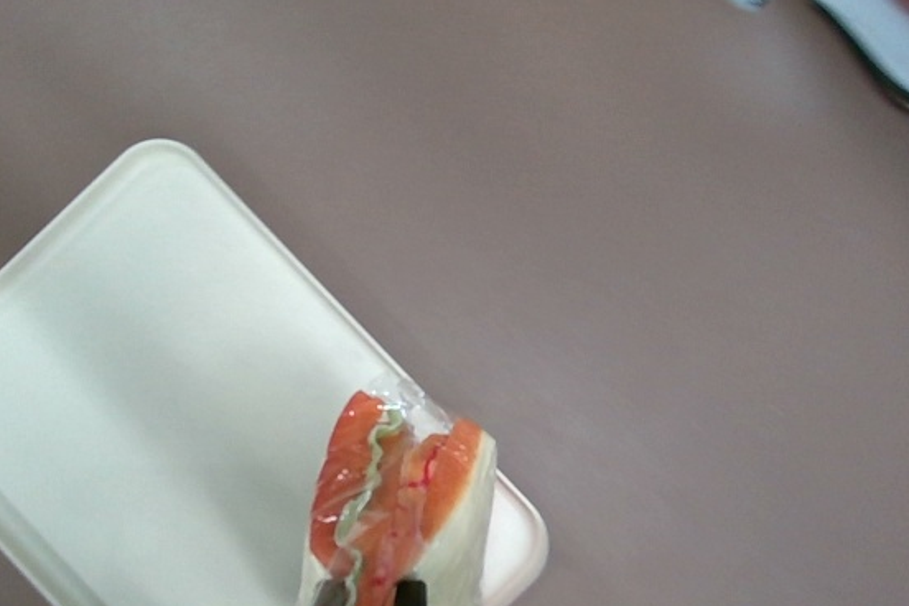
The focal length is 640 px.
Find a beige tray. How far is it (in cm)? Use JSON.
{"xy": [129, 425], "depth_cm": 41.7}
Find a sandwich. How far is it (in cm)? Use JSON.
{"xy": [394, 522], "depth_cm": 16.7}
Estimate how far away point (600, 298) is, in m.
0.423
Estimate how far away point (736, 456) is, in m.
0.420
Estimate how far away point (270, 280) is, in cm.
42.1
